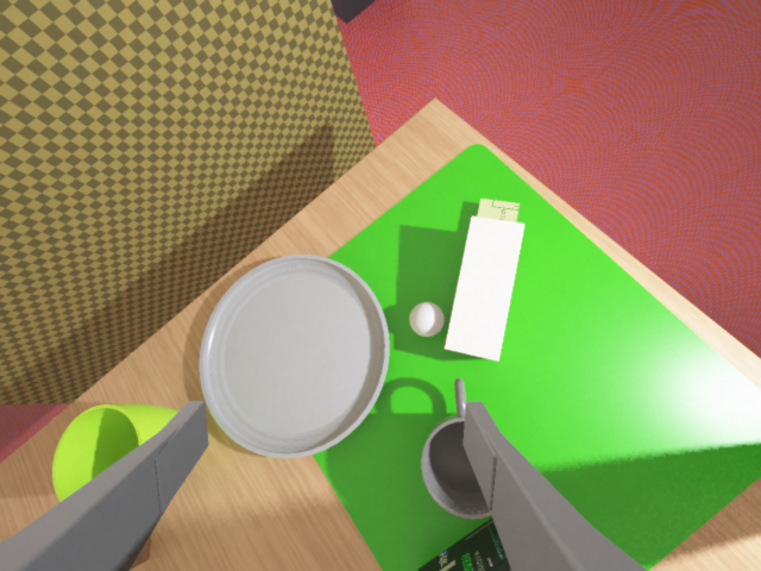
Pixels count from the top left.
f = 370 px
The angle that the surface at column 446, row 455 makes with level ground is 0°.
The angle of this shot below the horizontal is 71°.
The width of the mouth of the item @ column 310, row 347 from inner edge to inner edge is 23.5 cm.
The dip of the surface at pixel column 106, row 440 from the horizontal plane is 84°.
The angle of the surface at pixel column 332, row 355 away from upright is 90°.
